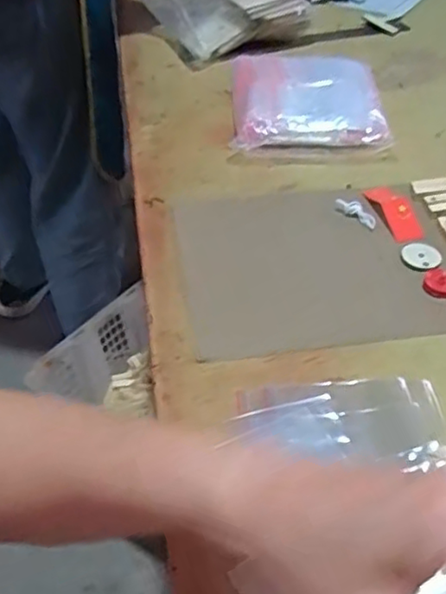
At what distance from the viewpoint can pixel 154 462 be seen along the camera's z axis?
0.27m

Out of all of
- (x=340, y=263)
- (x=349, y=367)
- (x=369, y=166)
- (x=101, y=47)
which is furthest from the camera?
(x=101, y=47)

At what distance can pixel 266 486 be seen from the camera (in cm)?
23.7

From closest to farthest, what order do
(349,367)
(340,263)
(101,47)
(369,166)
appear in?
(349,367), (340,263), (369,166), (101,47)

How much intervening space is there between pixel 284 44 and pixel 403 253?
48.9cm

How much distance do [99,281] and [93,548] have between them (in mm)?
574

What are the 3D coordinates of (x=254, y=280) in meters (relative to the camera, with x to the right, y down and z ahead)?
(0.027, -0.013, 0.541)

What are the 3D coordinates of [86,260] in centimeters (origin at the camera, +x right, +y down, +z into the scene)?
(-27.9, -7.3, 138.8)

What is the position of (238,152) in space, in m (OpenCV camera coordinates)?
(0.018, -0.155, 0.712)

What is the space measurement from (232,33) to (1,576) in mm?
948

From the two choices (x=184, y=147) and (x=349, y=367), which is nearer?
(x=349, y=367)

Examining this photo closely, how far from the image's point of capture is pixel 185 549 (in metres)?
0.36

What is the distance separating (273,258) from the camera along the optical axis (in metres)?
0.56

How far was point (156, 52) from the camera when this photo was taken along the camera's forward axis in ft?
3.08

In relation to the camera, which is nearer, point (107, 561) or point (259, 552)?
point (259, 552)

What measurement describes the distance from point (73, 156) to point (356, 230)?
703mm

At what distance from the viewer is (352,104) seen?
2.415 feet

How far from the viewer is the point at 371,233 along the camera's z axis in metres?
0.60

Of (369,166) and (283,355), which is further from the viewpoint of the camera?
(369,166)

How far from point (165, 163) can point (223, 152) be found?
65 mm

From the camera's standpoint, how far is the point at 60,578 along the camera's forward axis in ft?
3.65

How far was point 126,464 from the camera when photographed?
275 millimetres

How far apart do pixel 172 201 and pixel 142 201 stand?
0.115 feet
